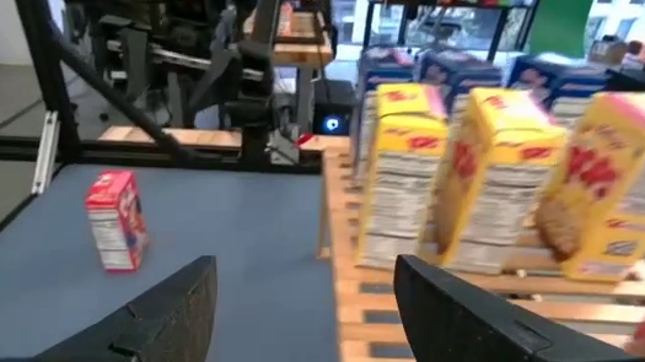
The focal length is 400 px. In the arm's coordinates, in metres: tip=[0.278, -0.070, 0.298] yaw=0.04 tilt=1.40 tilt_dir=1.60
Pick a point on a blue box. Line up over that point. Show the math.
Blue box: at (563, 81)
Spot straight below the gripper: below the image
Error right in the image ≈ 0.240 m
Error up in the image ≈ 0.268 m
Image right, in the arm's axes = (cos(yaw), sin(yaw)) = (cos(0.04), sin(0.04)) = (0.999, 0.040)
Image up, in the arm's axes = (-sin(yaw), cos(yaw)) = (-0.040, 0.999)
Move = error right · image right + error up · image up = 0.240 · (0.999, 0.040) + 0.268 · (-0.040, 0.999) = (0.229, 0.277) m
Target = tip + move = (0.278, -0.070) + (0.229, 0.277) = (0.507, 0.207) m
Distance to move = √(0.229² + 0.277²) = 0.359 m
Lined up already (within 0.02 m)? 0.359 ≥ 0.02, so no
